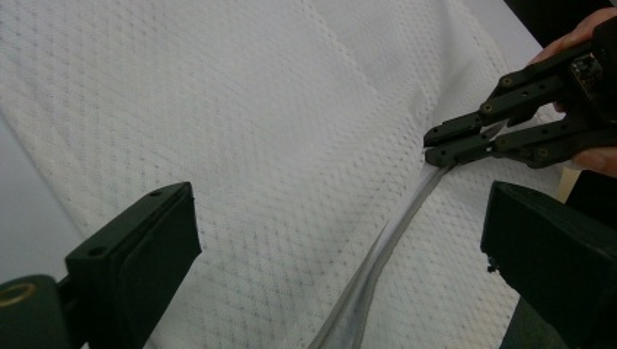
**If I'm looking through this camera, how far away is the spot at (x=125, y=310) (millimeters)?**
62

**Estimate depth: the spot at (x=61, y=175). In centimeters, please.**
13.7

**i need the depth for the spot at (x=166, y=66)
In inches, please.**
6.9

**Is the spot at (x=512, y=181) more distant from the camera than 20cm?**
Yes

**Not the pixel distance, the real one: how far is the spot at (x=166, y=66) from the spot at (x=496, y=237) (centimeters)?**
17.6

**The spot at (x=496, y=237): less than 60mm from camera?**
No

